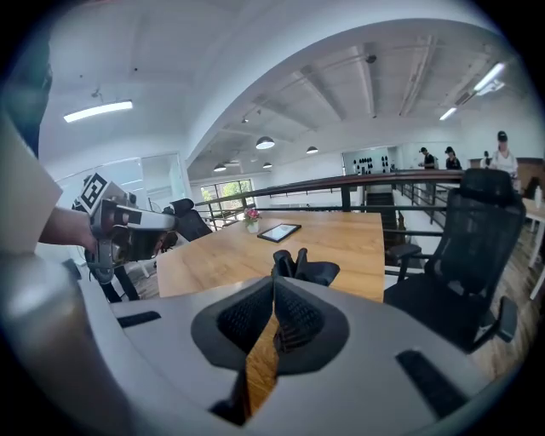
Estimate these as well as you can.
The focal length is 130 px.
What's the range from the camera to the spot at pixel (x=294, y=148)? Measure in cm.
592 cm

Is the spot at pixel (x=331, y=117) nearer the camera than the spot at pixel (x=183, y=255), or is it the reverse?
the spot at pixel (x=183, y=255)

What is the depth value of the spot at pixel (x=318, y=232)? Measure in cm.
59 cm

